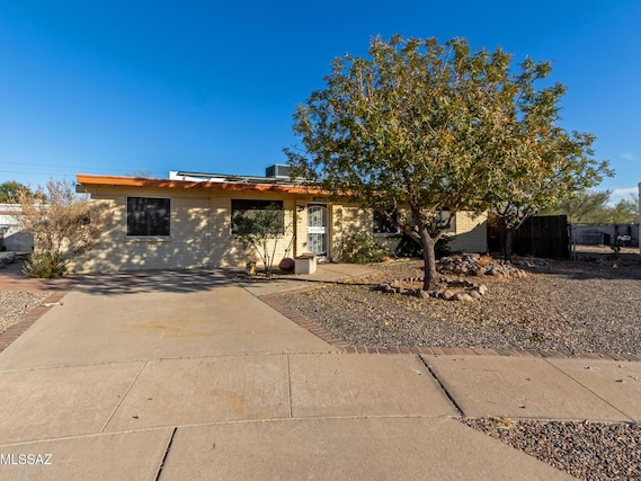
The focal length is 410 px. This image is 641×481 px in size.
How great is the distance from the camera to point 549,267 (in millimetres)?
12277

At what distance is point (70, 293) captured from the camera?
8278 mm

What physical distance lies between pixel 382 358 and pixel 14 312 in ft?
19.7

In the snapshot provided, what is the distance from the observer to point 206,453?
266 cm

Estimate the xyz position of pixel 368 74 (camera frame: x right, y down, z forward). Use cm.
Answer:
(91, -313, 771)

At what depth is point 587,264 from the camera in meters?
13.4

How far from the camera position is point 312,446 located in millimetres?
2749

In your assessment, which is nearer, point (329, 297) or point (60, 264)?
point (329, 297)

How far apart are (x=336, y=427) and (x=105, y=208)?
11027 millimetres

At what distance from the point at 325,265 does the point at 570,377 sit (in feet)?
31.9

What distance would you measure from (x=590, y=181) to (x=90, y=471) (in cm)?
1310

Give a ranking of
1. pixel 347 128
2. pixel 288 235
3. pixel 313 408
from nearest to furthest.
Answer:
pixel 313 408
pixel 347 128
pixel 288 235

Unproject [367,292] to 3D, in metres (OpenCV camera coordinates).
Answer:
(0.97, 1.07, 8.41)

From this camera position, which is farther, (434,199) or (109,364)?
(434,199)

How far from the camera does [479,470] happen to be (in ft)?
8.21

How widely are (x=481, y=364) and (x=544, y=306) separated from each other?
3352 millimetres

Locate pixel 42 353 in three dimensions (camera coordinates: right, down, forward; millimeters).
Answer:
(-3152, 1275, 4565)

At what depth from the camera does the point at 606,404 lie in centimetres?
337

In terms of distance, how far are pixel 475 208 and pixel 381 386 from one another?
18.5ft

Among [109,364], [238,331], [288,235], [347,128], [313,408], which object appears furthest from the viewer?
[288,235]

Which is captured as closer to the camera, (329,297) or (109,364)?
(109,364)

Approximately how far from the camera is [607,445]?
279cm

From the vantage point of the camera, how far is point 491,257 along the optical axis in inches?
597
